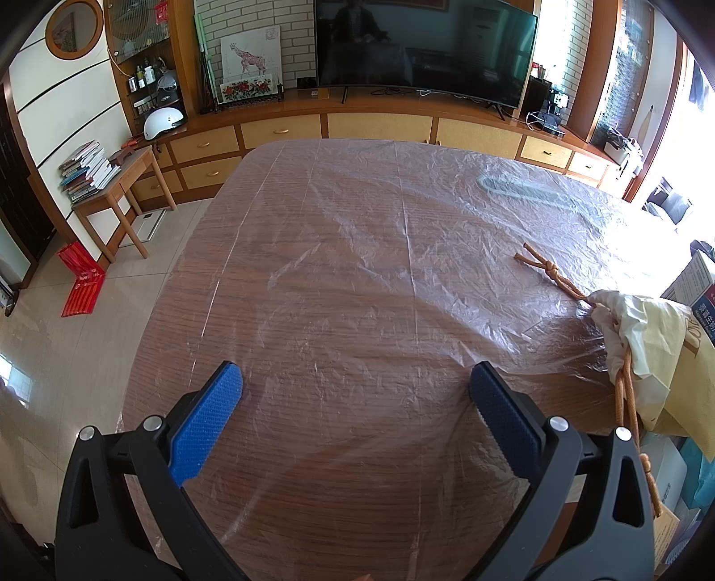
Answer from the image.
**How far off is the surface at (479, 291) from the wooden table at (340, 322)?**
Close to 2.9 in.

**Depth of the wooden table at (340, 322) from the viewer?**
Maybe 4.8 in.

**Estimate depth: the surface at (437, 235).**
That's 6.1 in.

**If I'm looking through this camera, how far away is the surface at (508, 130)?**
Roughly 45.6 in.

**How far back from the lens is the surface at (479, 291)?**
5.2 in or so.

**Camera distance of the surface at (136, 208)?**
Somewhere near 53.0 in.

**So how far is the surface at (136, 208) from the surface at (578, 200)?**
approx 82.3 in

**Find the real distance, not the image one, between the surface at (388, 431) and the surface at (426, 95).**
Roughly 69.9 in in a straight line.

